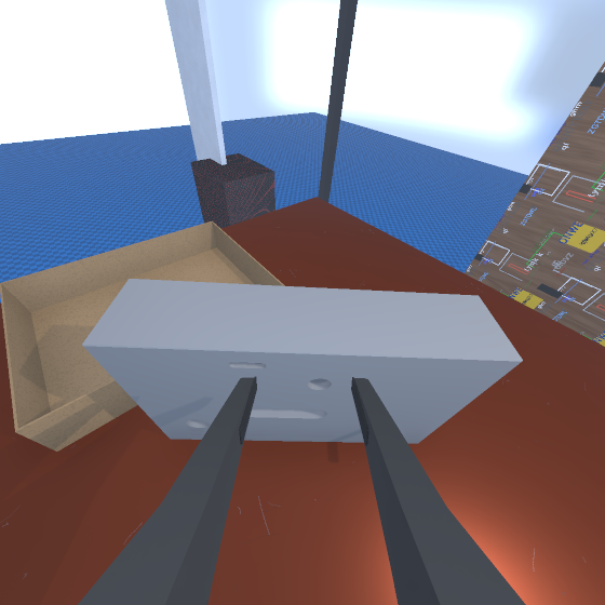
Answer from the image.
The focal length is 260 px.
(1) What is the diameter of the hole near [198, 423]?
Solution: Roughly 2 cm.
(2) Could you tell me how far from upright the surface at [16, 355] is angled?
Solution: Roughly 0°.
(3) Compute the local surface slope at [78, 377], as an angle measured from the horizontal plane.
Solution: Roughly 0°.
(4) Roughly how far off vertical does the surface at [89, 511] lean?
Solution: Roughly 90°.
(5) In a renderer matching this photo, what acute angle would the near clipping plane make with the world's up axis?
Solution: Roughly 46°.
